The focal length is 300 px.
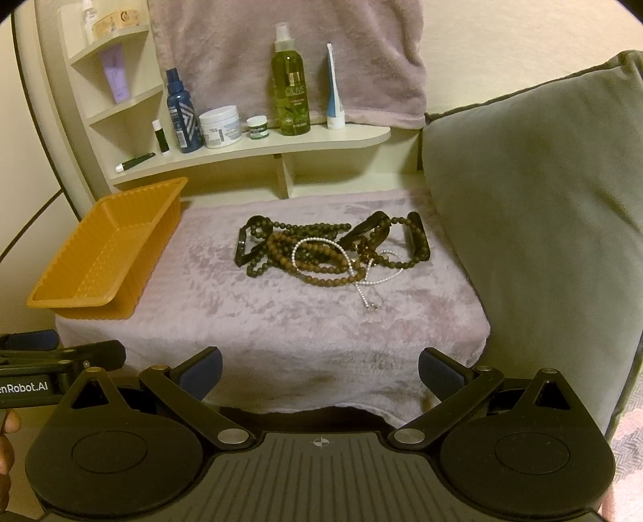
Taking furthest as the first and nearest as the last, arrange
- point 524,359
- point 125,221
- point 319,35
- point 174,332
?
point 125,221, point 319,35, point 174,332, point 524,359

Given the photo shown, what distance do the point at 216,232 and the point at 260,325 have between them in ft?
0.631

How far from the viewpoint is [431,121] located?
42.2 cm

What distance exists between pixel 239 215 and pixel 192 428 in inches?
16.69

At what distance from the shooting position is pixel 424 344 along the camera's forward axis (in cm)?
27.7

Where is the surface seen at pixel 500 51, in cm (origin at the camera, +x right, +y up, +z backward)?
(30.7, 38.6, -33.3)

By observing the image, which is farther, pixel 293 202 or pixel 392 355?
pixel 293 202

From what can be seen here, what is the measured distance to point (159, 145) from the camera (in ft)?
1.601

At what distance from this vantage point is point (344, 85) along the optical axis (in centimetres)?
39.4

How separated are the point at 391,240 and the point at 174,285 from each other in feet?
0.930

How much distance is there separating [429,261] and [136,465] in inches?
13.74

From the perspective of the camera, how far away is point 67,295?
35.1cm

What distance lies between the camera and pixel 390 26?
1.035 ft

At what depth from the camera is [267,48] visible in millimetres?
353

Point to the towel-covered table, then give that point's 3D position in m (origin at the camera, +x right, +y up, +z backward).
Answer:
[281,313], at (-0.040, -0.037, -0.312)

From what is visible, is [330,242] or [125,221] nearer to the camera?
[330,242]

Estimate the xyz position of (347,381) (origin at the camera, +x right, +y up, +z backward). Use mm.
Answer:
(28, -104, -292)

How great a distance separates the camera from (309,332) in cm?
29.4
